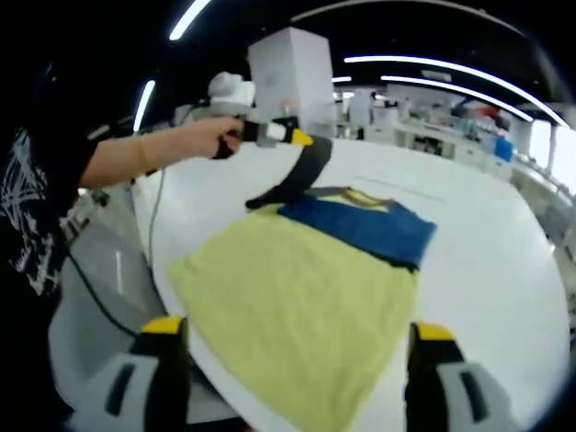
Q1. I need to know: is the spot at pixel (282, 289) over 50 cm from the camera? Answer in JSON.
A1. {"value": false}

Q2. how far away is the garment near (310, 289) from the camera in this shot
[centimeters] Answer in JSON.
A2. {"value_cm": 23.4}

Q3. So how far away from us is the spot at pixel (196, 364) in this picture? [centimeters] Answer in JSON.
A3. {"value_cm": 15.5}

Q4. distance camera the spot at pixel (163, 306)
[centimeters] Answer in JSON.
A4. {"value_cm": 23.2}

